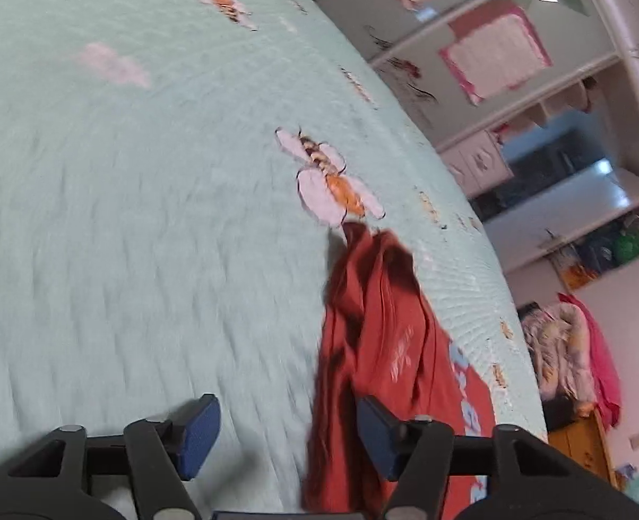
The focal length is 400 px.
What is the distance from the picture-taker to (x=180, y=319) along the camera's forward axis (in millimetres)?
145

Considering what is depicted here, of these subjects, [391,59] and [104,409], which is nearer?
[104,409]

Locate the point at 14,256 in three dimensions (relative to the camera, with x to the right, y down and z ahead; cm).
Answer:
(-9.5, -0.4, 9.7)

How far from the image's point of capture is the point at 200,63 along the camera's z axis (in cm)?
26.8

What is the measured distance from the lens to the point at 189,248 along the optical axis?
0.556ft

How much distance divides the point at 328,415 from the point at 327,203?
19.9 centimetres

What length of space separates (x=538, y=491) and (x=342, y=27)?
248.0 centimetres

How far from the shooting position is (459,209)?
121.5 centimetres

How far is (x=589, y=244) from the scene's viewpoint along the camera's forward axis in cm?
261.2

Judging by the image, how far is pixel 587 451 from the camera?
4.308 feet

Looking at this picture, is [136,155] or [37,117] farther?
[136,155]

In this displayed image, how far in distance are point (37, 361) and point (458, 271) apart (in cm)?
71.1

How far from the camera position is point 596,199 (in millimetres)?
2641

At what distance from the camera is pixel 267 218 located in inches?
9.30

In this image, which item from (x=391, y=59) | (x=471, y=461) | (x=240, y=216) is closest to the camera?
(x=471, y=461)

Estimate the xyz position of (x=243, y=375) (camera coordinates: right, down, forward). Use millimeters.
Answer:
(-31, 48, 158)

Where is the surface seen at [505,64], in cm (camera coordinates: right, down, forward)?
(115.6, -123.6, 203.8)

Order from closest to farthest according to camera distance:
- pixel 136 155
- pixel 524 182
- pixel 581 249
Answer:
pixel 136 155
pixel 581 249
pixel 524 182

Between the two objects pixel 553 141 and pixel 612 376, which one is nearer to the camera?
pixel 612 376

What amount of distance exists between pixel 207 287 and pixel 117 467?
0.10 meters

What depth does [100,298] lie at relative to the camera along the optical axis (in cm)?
12.0

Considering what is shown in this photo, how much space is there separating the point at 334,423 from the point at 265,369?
0.04 m

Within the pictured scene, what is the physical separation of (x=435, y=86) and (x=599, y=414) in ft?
6.61
